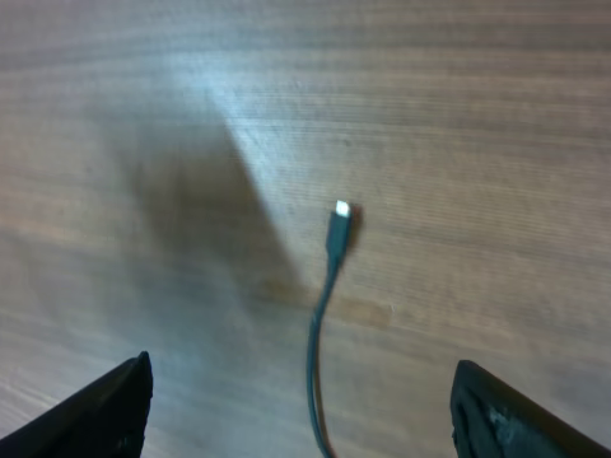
Q1. How far is the spot at 550,94 from where the picture was taken in cm? Tell me briefly.
A1. Around 20.4 centimeters.

Q2. What is the true 3D distance from the spot at 163,132 to the spot at 550,94 in cm? Tell me briefly.
A2. Straight line: 23.5 centimeters.

Q3. Give the depth of the spot at 453,279 relative to the camera. I need it in cm. Tell me briefly.
A3. The depth is 22.6 centimeters.

Q4. What's the range from the camera to the spot at 334,331 in cm? Tell me briefly.
A4. 25.3 centimeters or so.

Q5. how about the spot at 530,56, is it farther than 48 centimeters from the camera
A5. no

Q6. Give me the depth of the spot at 197,210. I need it in cm. Tell me briefly.
A6. It's roughly 28.1 centimeters from the lens.

Q7. Given the spot at 163,132 and the spot at 512,317, return the one farther from the camera. Tell me briefly.
A7. Looks like the spot at 163,132.

